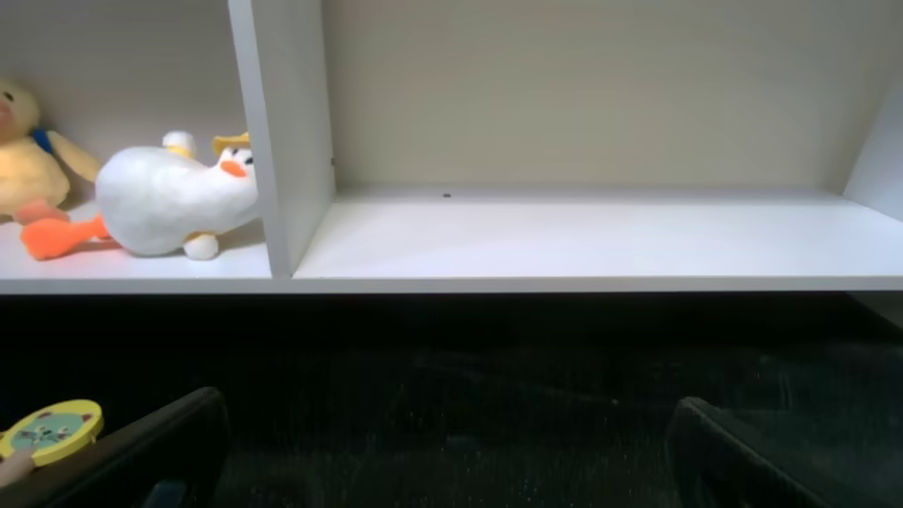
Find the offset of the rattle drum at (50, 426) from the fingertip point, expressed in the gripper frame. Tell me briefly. It needs 0.256 metres left, 0.159 metres down and 0.128 metres forward.
